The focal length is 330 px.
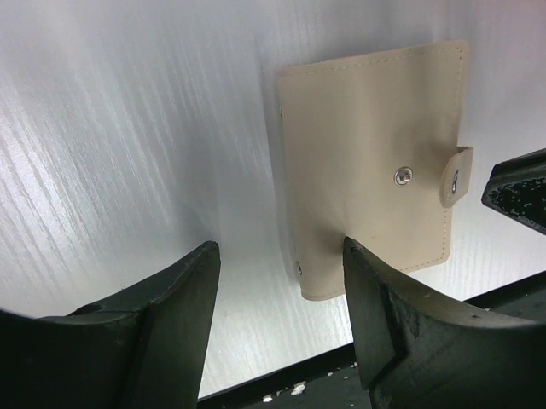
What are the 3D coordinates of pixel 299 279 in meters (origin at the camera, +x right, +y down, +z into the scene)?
(0.011, 0.037, 0.166)

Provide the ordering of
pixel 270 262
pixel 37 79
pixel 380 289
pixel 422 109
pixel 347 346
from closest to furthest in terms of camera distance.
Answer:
1. pixel 380 289
2. pixel 37 79
3. pixel 422 109
4. pixel 270 262
5. pixel 347 346

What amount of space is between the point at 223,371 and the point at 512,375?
16.0cm

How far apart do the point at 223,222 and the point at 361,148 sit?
6.8cm

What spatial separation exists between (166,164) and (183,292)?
0.193ft

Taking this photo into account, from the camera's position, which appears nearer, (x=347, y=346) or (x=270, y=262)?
(x=270, y=262)

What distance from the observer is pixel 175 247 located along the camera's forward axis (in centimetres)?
14.6

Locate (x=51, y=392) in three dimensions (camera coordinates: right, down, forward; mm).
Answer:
(-32, 27, 47)

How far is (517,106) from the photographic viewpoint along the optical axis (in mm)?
169

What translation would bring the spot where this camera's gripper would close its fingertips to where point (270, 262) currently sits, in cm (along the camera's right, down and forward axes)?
(-0.5, 0.8, 1.2)

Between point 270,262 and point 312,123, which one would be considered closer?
point 312,123

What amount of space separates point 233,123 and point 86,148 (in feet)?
0.18

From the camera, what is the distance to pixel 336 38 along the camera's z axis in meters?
0.14

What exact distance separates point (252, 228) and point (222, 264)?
22 millimetres

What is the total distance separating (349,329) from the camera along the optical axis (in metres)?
0.19

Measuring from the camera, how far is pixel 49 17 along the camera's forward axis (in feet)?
0.36

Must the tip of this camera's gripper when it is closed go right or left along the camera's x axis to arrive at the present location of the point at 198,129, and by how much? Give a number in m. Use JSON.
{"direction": "left", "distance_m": 0.032}

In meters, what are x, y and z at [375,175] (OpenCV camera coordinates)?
(0.043, -0.013, 0.146)

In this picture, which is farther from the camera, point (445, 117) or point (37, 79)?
point (445, 117)

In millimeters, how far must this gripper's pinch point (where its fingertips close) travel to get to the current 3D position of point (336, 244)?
27

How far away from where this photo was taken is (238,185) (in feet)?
0.47

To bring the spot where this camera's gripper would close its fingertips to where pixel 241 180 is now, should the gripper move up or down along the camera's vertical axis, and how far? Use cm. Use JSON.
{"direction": "up", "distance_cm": 3.0}

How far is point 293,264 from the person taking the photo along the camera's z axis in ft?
0.54

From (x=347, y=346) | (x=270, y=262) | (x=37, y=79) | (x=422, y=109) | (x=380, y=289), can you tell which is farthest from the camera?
(x=347, y=346)

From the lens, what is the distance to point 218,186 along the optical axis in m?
0.14

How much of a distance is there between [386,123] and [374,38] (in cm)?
3.7

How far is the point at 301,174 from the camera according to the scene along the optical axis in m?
0.14
